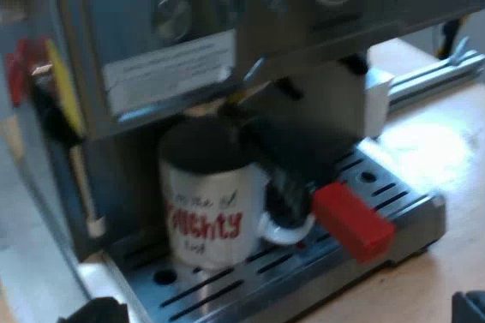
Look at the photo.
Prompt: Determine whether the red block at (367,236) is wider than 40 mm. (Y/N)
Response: N

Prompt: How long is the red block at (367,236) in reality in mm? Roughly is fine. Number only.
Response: 48

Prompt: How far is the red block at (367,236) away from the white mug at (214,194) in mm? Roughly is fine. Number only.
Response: 143

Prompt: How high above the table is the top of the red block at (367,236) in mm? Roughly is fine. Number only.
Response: 193

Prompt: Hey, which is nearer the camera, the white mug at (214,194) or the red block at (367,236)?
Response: red block

